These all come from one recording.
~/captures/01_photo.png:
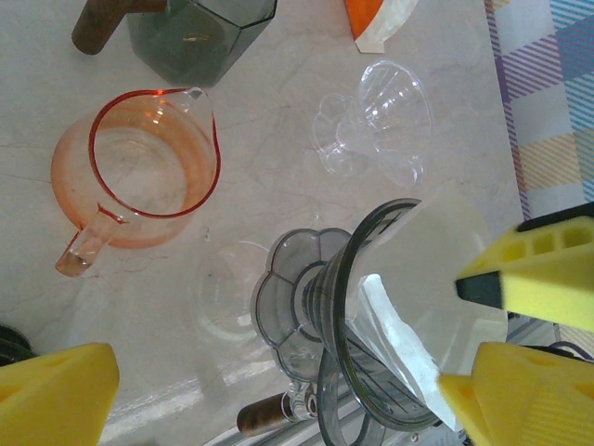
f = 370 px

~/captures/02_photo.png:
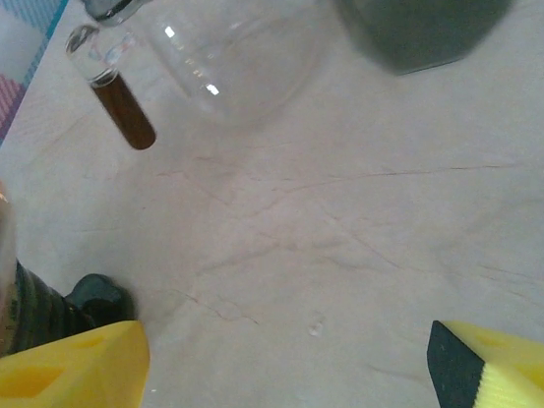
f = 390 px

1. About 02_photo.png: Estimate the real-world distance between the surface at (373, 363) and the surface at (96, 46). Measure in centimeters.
Around 22.2 cm.
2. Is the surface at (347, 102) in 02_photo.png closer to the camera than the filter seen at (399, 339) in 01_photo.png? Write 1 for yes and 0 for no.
0
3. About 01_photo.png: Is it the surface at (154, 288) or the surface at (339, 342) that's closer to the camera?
The surface at (339, 342).
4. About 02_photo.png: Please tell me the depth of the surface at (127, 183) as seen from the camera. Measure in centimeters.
Around 33.8 cm.
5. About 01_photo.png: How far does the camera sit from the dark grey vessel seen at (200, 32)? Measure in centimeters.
Around 24.4 cm.
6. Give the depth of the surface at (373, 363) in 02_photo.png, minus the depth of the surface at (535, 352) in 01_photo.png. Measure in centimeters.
10.2 cm.
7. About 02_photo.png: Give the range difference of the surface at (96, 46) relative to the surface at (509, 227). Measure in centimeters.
Around 4.6 cm.
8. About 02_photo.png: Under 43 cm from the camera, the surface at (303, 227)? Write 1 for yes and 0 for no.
1
